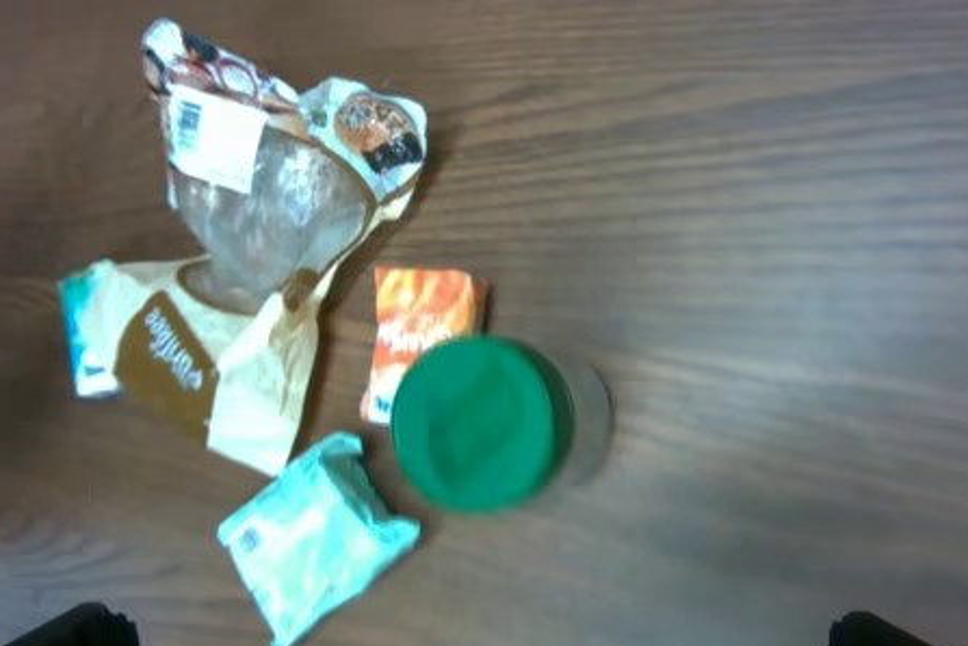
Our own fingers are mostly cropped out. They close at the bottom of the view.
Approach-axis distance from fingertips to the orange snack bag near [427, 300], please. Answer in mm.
about 242 mm
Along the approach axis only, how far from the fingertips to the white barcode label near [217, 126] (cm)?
about 28.3 cm
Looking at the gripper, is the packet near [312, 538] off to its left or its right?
left
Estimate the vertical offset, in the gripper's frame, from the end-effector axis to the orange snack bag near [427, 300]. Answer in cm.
down: 2.8 cm
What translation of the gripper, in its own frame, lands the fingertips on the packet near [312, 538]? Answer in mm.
left: 93 mm, down: 149 mm, forward: 222 mm
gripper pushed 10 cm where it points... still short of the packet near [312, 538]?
yes
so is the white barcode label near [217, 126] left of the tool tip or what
yes
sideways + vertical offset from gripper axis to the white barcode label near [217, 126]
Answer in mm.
left: 133 mm, up: 46 mm
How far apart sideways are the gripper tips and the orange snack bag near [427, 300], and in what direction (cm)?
left: 3.1 cm
